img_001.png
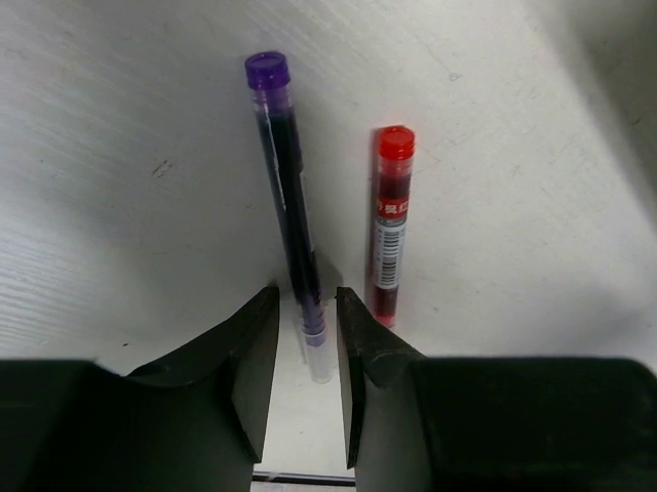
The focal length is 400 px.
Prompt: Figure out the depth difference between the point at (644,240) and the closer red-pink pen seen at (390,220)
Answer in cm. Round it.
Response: The gap is 4 centimeters.

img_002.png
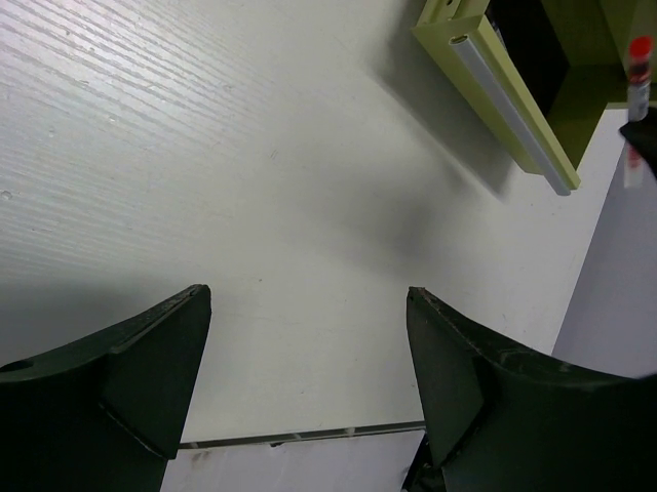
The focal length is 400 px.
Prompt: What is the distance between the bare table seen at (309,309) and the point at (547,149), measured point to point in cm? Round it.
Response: About 24 centimeters, straight-line.

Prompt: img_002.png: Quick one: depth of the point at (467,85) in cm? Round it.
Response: Roughly 32 centimeters.

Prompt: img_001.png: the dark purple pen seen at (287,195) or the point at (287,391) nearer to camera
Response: Going with the dark purple pen seen at (287,195).

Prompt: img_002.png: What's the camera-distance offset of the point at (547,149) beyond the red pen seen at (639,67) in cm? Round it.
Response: It's 12 centimeters farther away.

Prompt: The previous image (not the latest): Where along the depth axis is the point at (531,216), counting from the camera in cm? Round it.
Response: That's 14 centimeters.

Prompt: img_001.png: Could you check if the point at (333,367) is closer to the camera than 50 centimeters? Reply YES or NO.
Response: YES

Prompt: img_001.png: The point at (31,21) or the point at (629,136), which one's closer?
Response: The point at (31,21), it seems.

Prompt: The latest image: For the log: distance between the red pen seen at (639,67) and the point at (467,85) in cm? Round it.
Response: Close to 12 centimeters.

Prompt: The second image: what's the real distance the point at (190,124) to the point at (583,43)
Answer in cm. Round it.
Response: Estimated: 40 centimeters.

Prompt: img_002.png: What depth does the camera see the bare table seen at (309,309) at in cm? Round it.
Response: The bare table seen at (309,309) sits about 31 centimeters away.

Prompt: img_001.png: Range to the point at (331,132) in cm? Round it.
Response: I'd estimate 11 centimeters.

